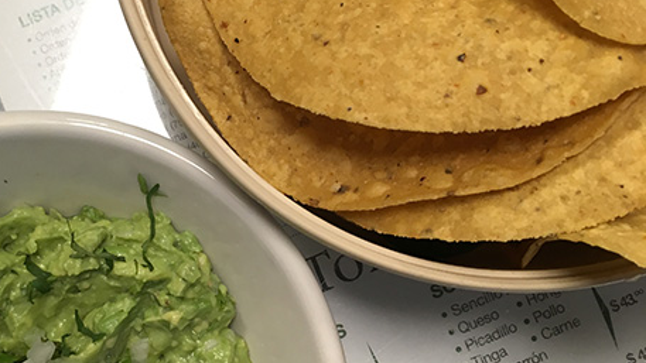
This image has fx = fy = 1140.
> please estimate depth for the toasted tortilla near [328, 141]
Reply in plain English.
The range from the camera to the toasted tortilla near [328, 141] is 12.0in.
